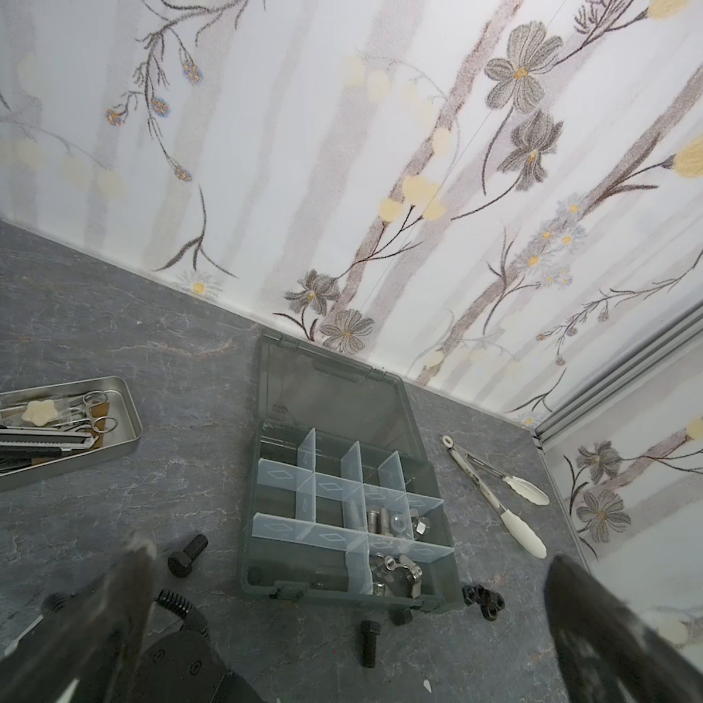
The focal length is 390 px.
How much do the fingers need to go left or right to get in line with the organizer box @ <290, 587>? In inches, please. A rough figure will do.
The horizontal offset in the image from the tool tip to the organizer box @ <290, 587> is 2 in to the left.
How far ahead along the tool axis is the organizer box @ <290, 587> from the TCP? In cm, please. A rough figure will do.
Only counting the approach direction, the organizer box @ <290, 587> is forward of the fingertip plane by 20 cm.
